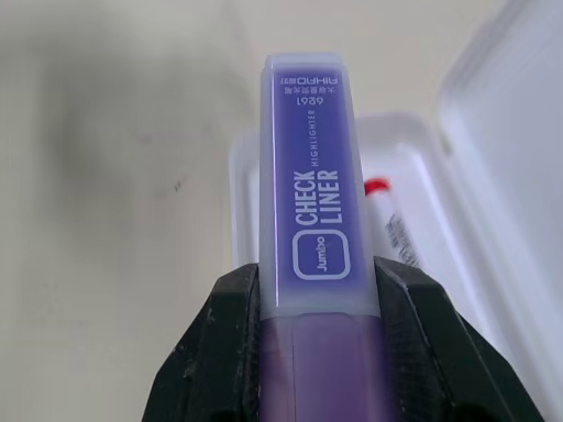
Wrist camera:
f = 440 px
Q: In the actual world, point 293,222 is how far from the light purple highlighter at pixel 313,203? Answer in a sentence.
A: They're about 0.7 centimeters apart.
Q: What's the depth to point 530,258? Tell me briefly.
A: About 14.5 centimeters from the camera.
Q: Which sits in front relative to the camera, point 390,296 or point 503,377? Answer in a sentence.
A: Point 503,377 sits closer.
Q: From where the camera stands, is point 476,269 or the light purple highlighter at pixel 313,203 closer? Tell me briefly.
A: The light purple highlighter at pixel 313,203, I think.
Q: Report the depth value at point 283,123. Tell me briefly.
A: 10.8 centimeters, roughly.
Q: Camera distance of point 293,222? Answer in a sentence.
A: The depth is 9.4 centimeters.
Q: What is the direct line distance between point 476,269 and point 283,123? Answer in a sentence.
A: They're about 10.2 centimeters apart.
